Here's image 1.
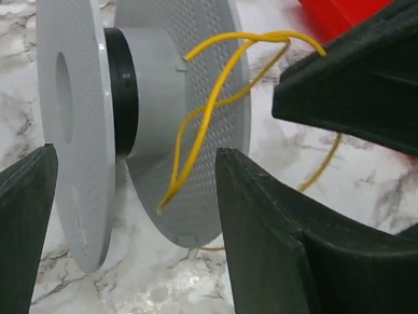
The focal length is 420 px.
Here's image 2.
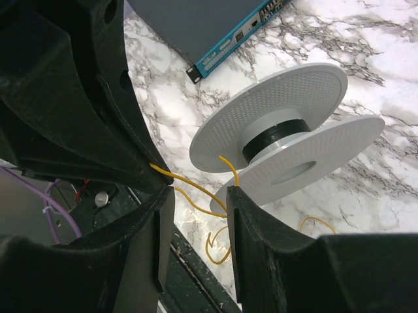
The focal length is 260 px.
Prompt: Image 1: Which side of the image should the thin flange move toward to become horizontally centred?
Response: Right.

